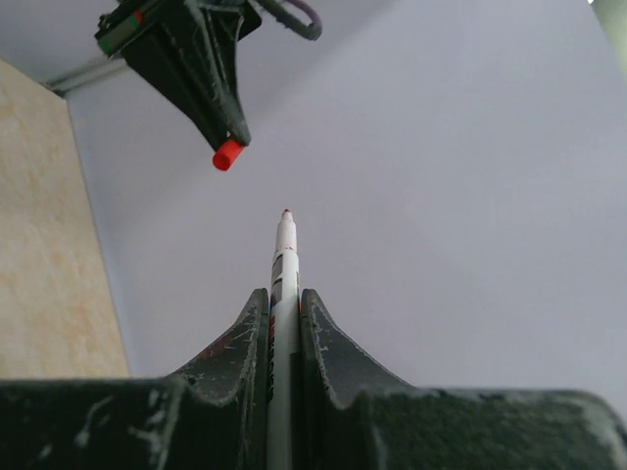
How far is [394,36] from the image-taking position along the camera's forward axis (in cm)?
74.4

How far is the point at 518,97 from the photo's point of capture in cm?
70.2

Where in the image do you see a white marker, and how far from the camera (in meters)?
(283, 264), 0.152 meters

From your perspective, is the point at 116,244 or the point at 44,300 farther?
the point at 116,244

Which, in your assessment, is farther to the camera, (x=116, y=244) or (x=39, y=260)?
(x=116, y=244)

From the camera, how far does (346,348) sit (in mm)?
88

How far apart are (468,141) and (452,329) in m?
0.307

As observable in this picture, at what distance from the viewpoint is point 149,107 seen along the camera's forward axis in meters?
0.793

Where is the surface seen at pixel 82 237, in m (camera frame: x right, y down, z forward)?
(-0.389, 0.004, 0.698)

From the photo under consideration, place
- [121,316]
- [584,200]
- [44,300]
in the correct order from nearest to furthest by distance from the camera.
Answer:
[44,300], [584,200], [121,316]

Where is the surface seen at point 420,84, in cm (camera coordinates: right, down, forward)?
(18.2, -25.6, 72.7)

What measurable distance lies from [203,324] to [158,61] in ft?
1.842

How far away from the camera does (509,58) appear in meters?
0.712

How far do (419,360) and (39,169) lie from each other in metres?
0.667

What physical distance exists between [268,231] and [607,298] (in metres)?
0.540

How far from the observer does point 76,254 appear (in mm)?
668

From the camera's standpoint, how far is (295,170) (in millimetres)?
740

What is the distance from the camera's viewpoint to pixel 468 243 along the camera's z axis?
68.4 cm
